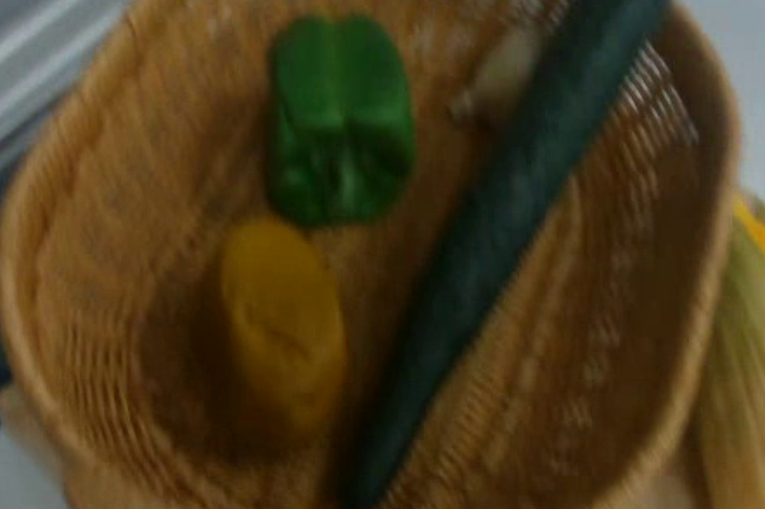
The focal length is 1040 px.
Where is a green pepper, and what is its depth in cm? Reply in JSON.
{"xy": [338, 116], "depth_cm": 44.2}
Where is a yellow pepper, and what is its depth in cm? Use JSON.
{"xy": [282, 333], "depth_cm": 39.4}
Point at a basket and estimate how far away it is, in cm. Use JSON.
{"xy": [167, 480], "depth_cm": 41.7}
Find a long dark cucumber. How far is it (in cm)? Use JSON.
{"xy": [494, 238], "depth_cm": 41.8}
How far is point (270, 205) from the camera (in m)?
0.485
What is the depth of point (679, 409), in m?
0.372
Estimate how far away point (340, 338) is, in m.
0.396
